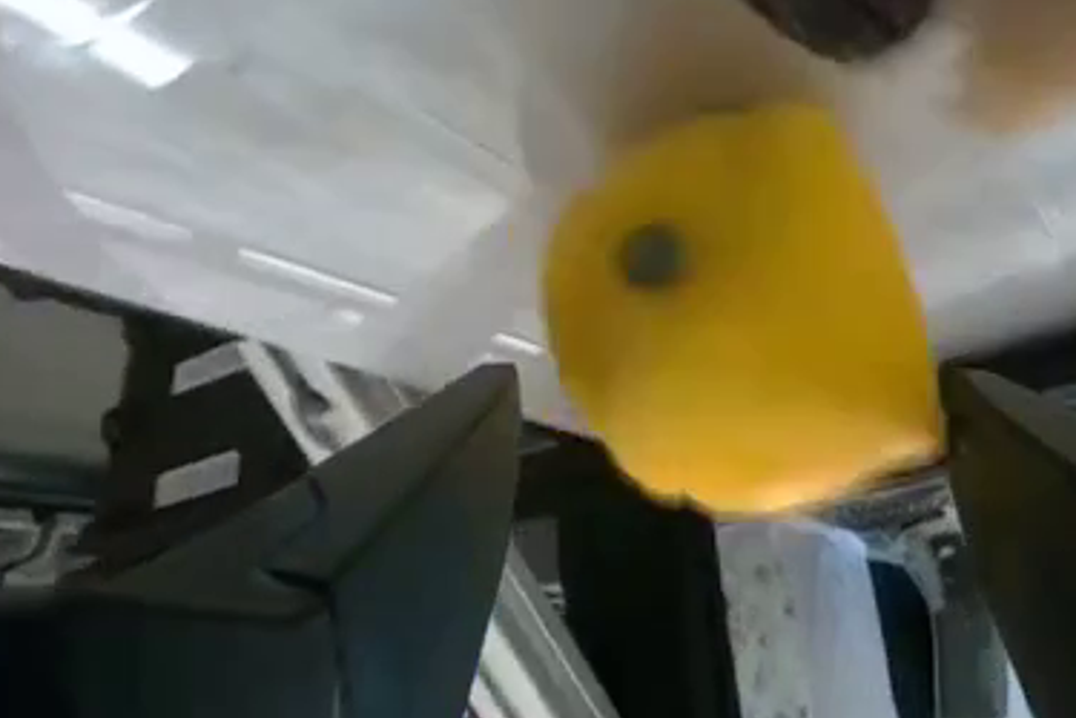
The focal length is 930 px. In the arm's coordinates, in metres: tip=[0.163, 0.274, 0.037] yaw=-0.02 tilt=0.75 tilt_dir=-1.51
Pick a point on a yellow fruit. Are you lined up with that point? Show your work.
Yellow fruit: at (750, 394)
Spot straight below the gripper: (711, 132)
Offset right in the picture ≈ 0.000 m
Offset up in the picture ≈ 0.011 m (as if seen from straight overhead; perspective puts the point's pixel below the landing spot)
Picture right, in the arm's axes = (cos(yaw), sin(yaw)) = (cos(-0.02), sin(-0.02)) = (1.000, -0.020)
Picture up, in the arm's axes = (-sin(yaw), cos(yaw)) = (0.020, 1.000)
Move = offset right · picture right + offset up · picture up = 0.000 · (1.000, -0.020) + 0.011 · (0.020, 1.000) = (0.000, 0.011) m
Target = tip + move = (0.163, 0.274) + (0.000, 0.011) = (0.163, 0.285) m
Length of the move = √(0.000² + 0.011²) = 0.011 m
Lined up (within 0.02 m)? 0.011 < 0.02, so yes
